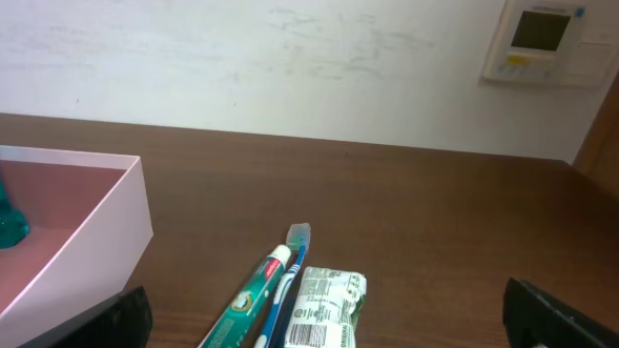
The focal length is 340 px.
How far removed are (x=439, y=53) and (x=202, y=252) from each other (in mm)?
483

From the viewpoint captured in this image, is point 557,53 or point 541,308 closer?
point 541,308

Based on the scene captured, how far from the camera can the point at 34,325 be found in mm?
189

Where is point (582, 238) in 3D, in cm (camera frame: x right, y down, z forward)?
(36.3, 8.5, 44.3)

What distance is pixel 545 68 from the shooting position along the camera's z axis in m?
0.577

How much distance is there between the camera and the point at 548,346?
6.9cm

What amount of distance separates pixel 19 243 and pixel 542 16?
75.2cm

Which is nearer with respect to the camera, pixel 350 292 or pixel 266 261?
pixel 350 292

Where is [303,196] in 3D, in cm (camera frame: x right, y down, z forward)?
(-0.8, 3.0, 45.9)

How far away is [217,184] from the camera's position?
0.463 m

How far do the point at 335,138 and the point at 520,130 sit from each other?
35.3 cm

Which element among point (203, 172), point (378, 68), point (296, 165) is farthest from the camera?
point (378, 68)

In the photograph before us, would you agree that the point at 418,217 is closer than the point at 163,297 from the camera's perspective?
No

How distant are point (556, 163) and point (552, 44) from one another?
0.234 metres

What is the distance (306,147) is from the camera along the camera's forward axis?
0.596m

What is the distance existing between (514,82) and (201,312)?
61.1 cm

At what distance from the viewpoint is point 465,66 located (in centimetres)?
57.7

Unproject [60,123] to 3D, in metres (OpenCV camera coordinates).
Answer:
(-0.419, -0.085, 0.575)

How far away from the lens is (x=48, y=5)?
0.512 m

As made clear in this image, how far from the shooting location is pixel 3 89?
56.8cm

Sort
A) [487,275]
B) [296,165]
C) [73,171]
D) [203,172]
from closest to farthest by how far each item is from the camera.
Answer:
1. [73,171]
2. [487,275]
3. [203,172]
4. [296,165]

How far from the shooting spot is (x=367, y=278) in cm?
33.9

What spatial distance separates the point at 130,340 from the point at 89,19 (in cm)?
59.8
